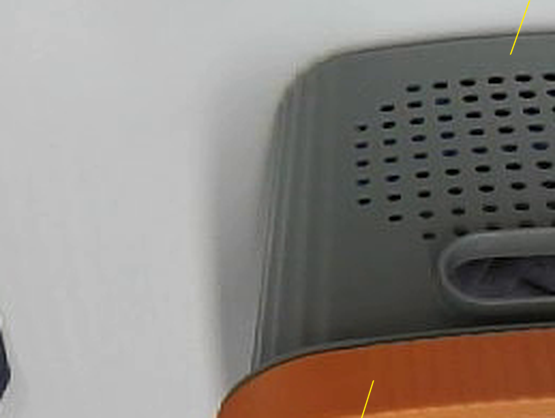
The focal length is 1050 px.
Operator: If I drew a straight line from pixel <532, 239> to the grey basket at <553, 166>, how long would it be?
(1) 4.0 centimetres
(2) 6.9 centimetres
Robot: 1
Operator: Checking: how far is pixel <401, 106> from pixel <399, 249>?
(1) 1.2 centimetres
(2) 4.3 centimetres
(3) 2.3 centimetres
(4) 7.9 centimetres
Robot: 4
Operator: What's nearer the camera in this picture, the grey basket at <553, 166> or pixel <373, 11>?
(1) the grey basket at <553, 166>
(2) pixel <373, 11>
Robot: 1
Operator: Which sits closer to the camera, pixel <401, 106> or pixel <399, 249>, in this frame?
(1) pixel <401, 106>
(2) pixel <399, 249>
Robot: 2
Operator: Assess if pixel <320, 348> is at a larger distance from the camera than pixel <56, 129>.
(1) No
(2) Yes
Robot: 1
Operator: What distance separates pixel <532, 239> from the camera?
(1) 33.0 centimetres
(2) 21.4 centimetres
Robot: 1
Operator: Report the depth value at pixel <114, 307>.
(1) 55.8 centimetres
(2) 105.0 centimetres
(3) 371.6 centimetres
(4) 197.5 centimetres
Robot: 1
